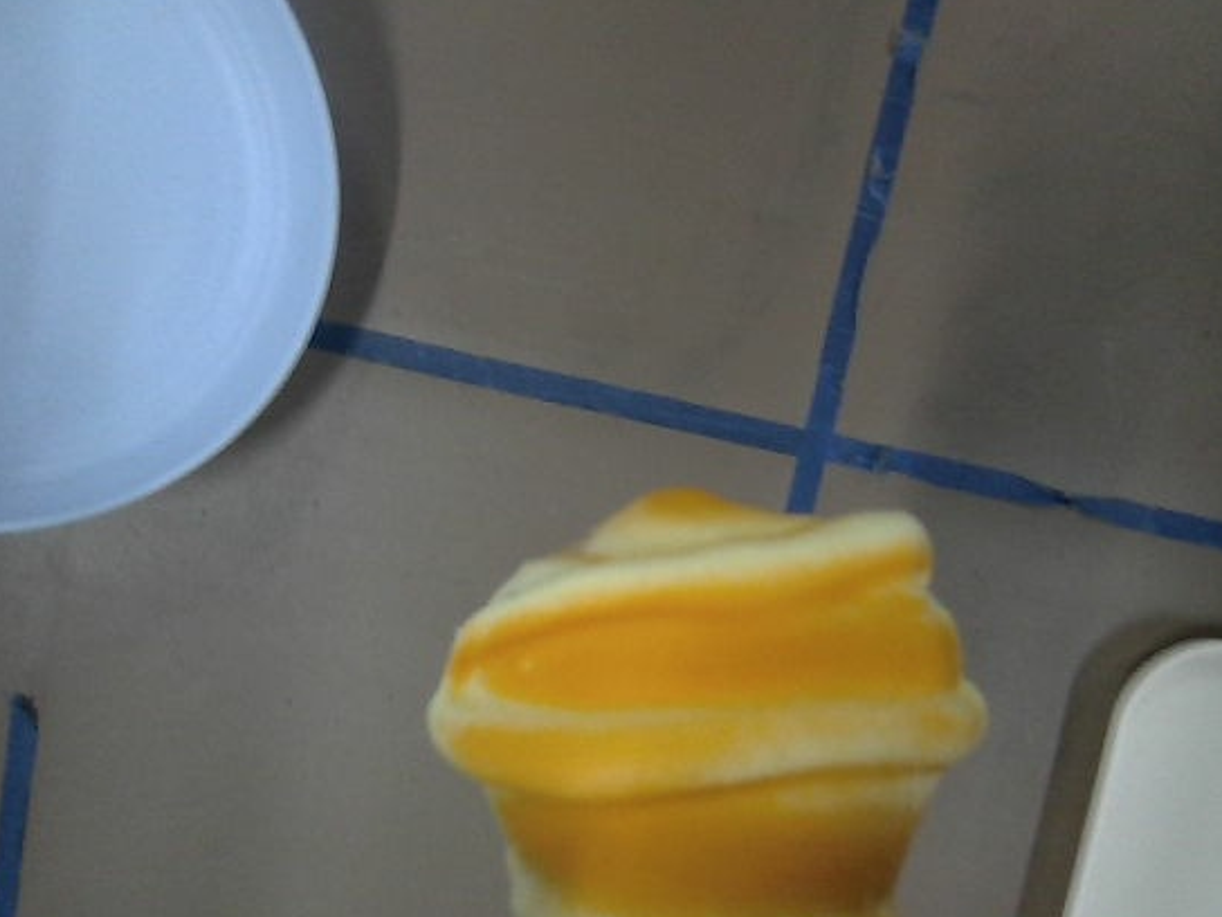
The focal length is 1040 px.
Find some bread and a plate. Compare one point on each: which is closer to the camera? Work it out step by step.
Bread: at (710, 733), depth: about 11.3 cm
Plate: at (81, 241), depth: about 33.1 cm
Compare the depths: 11.3 < 33.1
Closer to the camera: bread
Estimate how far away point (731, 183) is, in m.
0.341
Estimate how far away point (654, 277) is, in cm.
34.5
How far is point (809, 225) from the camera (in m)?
0.344
